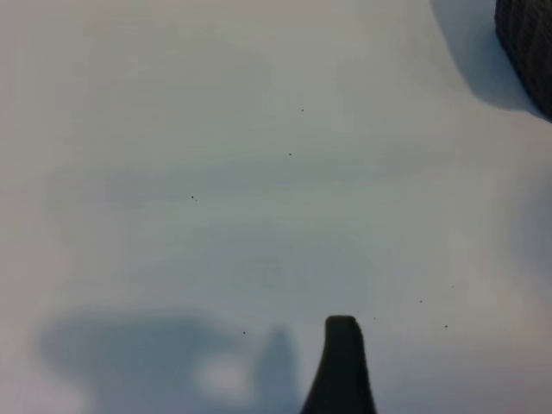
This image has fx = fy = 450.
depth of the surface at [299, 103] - 14.6 inches.
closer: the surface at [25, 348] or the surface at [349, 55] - The surface at [25, 348].
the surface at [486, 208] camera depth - 12.7 inches.
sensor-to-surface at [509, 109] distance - 14.6 inches.
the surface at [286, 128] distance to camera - 14.1 inches.
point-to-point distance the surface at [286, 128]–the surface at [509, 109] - 7.3 inches.
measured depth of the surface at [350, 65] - 15.4 inches.
